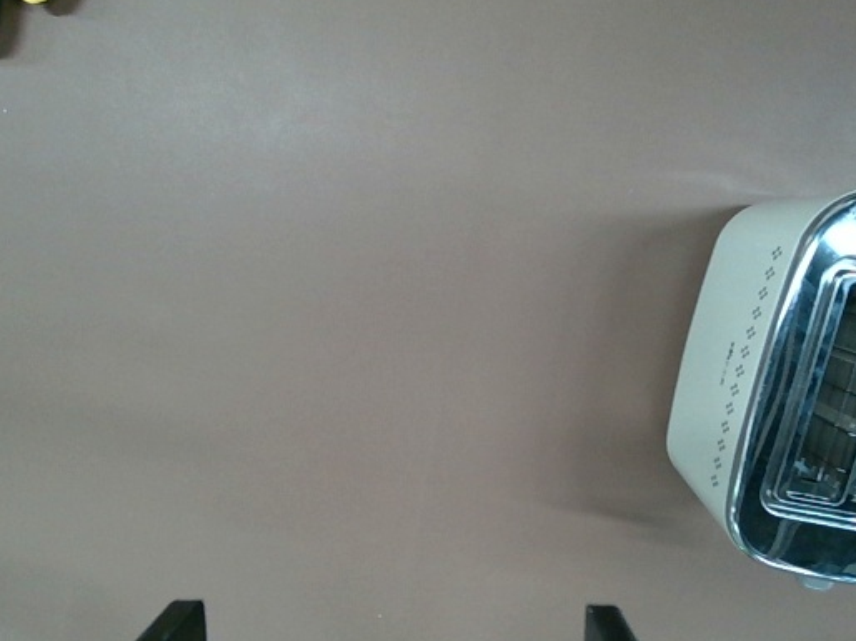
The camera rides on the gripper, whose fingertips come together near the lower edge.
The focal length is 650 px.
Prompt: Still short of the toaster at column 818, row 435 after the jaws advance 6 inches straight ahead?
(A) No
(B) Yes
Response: B

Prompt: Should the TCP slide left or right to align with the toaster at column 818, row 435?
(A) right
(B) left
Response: A

